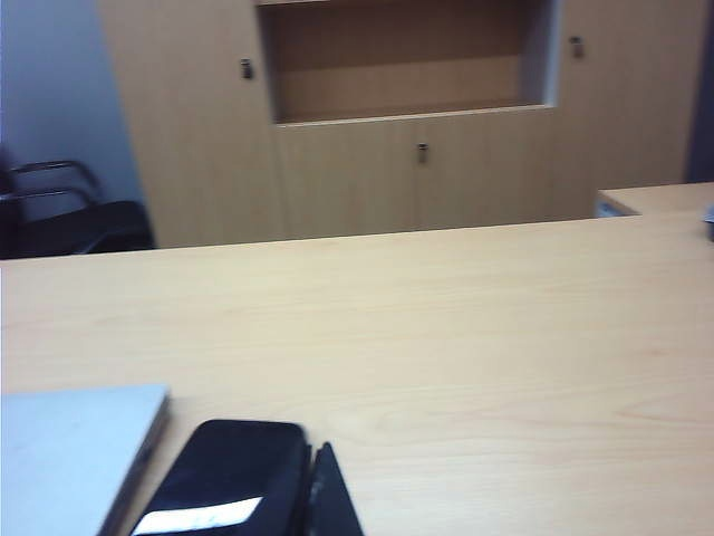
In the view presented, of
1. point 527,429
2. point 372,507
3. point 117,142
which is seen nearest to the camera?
point 372,507

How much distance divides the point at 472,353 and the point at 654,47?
1.803 metres

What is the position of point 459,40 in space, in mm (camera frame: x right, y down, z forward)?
(403, -950, 2146)

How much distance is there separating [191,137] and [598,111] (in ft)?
4.809

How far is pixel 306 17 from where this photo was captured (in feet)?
6.820

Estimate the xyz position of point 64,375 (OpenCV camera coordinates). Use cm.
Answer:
(-26.3, 9.6, 44.8)

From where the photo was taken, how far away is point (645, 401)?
372 mm

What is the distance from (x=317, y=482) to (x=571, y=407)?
1.093ft

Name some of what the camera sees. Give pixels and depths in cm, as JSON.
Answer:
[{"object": "phone", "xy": [229, 475], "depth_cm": 31.1}]

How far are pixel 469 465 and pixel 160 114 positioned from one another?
5.860 feet

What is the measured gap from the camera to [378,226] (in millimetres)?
1979

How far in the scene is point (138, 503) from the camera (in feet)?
1.025

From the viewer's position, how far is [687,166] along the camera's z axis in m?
1.980

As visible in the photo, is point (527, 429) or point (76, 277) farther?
point (76, 277)

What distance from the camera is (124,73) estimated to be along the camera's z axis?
1732 mm

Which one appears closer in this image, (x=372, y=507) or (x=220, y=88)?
(x=372, y=507)

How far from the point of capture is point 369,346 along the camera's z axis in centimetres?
46.1

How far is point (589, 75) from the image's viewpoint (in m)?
1.788
